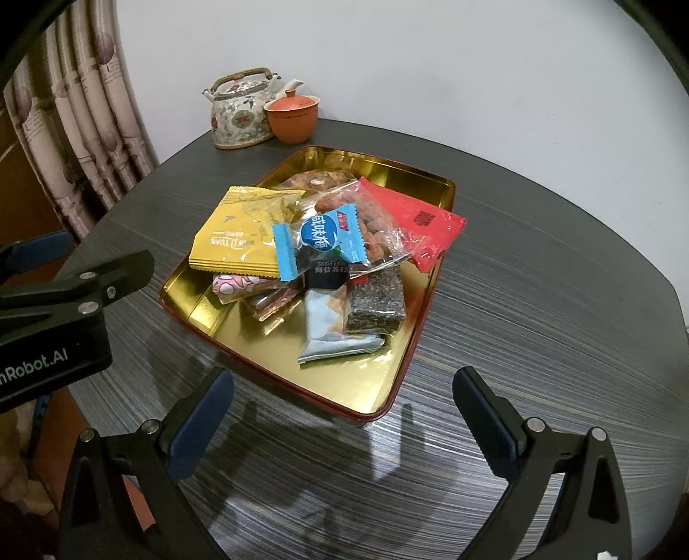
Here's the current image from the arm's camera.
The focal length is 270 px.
Taking depth into account, the dark striped table at [538, 301] and the surface at [147, 164] are 1.15 metres apart.
The 3D distance between the surface at [254, 265] and the gold rectangular tin tray at [358, 382] comes to 0.11 metres.
In camera coordinates, the surface at [323, 292] has a depth of 0.20 metres.
The surface at [382, 512] and the surface at [400, 495] sit about 0.02 metres from each other.
The gold rectangular tin tray at [358, 382] lies at roughly 0.18 metres from the camera.
